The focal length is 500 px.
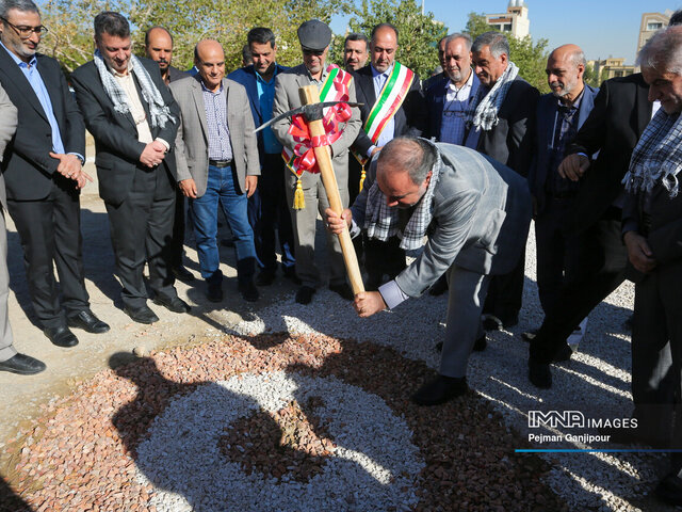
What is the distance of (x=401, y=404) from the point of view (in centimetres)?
338

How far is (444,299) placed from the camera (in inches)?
201

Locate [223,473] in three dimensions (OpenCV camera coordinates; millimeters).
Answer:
(-665, 1229, 2833)

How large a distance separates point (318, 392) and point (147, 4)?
47.0ft

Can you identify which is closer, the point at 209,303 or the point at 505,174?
the point at 505,174

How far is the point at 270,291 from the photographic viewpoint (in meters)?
5.47

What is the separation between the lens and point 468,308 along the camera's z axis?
326cm

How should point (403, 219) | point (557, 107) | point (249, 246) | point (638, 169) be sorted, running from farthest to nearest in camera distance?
point (249, 246)
point (557, 107)
point (403, 219)
point (638, 169)

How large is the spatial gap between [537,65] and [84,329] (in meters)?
35.5

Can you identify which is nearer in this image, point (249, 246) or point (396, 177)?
point (396, 177)

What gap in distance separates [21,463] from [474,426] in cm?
274

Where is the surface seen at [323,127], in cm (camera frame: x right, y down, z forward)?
(-11, -80, 310)

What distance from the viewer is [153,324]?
186 inches

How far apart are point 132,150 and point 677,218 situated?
3932 millimetres

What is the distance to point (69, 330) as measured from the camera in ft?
14.6

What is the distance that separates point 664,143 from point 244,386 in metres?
3.01

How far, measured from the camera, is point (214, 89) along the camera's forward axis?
4.74m

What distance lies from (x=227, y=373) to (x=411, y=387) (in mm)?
1405

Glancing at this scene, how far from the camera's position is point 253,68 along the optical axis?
534 centimetres

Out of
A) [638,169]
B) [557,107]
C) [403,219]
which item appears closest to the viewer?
[638,169]

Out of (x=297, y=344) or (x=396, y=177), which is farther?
(x=297, y=344)

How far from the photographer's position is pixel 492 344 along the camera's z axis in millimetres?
4215

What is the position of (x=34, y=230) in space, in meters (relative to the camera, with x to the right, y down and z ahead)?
(-2.44, -0.20, 4.04)
